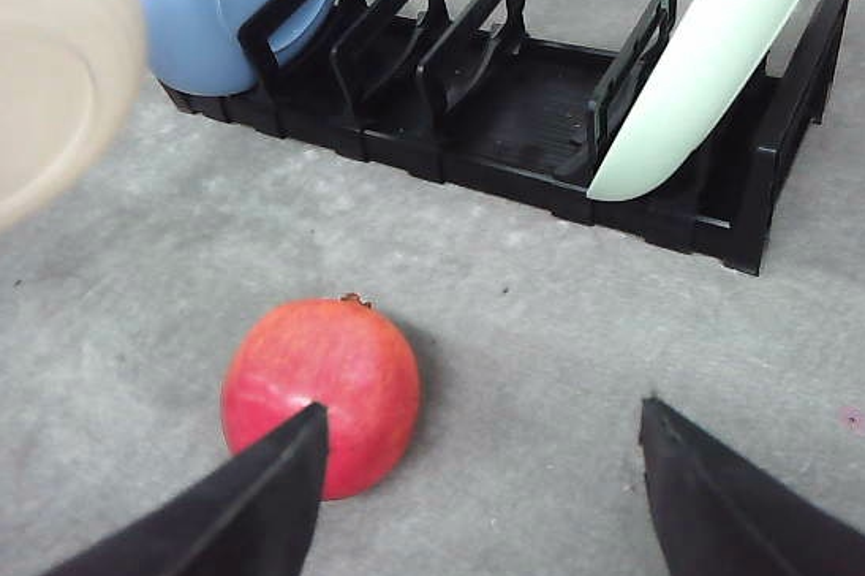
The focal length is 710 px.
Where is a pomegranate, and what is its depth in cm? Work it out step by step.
Location: (332, 353)
Opposite edges: (241, 346), (412, 433)
Span in pixels = √((412 - 241)² + (433 - 346)²) = 192 px
Actual span ≈ 7.5 cm
Depth = focal length × actual span / span in pixels = 710 × 7.5 / 192 = 27.7 cm
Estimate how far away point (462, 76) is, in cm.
42.1
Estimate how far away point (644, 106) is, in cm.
23.9
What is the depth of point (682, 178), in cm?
31.9
